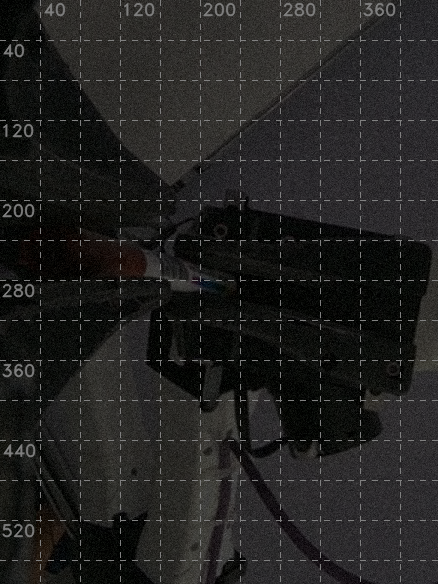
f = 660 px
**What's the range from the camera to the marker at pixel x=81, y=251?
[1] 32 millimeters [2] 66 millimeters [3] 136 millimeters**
[3] 136 millimeters

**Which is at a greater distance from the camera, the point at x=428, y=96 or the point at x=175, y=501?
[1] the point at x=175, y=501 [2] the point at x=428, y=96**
[2] the point at x=428, y=96

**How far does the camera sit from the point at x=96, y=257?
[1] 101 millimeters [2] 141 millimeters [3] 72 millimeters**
[2] 141 millimeters

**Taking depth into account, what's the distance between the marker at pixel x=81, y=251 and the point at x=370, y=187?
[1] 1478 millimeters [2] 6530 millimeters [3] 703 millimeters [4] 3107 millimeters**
[3] 703 millimeters

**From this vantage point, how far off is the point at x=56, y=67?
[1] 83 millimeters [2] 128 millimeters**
[1] 83 millimeters

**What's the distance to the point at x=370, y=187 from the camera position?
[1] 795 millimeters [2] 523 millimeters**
[1] 795 millimeters

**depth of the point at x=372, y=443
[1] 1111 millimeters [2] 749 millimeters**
[2] 749 millimeters

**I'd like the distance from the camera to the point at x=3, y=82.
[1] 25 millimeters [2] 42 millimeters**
[2] 42 millimeters

